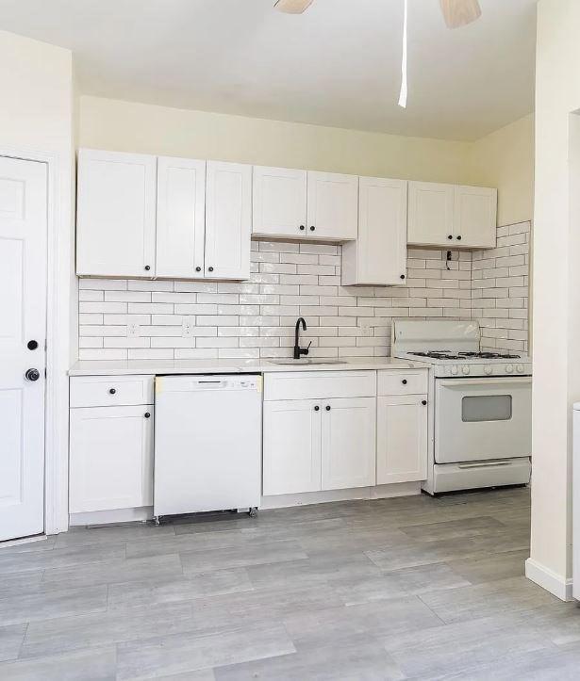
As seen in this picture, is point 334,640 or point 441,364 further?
point 441,364

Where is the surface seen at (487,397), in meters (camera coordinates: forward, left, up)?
(3.81, -1.39, -0.40)

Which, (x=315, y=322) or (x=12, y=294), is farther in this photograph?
(x=315, y=322)

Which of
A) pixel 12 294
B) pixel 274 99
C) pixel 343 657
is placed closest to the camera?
pixel 343 657

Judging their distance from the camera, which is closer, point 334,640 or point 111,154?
point 334,640

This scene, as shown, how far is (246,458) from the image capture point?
3287 mm

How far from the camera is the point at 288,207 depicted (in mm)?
3709

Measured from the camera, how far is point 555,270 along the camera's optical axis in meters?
2.42

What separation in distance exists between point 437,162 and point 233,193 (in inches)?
74.8

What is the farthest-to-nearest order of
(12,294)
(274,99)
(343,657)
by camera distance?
(274,99) > (12,294) > (343,657)

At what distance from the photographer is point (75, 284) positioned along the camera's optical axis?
11.3 feet

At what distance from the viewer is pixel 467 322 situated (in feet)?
14.6

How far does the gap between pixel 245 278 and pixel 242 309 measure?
15.0 inches

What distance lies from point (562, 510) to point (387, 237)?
2.22 metres

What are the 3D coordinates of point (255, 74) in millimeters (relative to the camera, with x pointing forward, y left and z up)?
(3309, 214, 1630)

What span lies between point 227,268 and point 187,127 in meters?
1.12

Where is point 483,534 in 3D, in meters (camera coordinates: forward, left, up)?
(3.06, -1.09, -1.10)

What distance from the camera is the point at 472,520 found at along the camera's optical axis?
328 centimetres

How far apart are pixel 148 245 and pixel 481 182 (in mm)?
2762

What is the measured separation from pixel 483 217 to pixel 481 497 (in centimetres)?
212

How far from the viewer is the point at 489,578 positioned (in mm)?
2523

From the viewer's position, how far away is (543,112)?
247 cm

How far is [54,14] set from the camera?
2.68 m
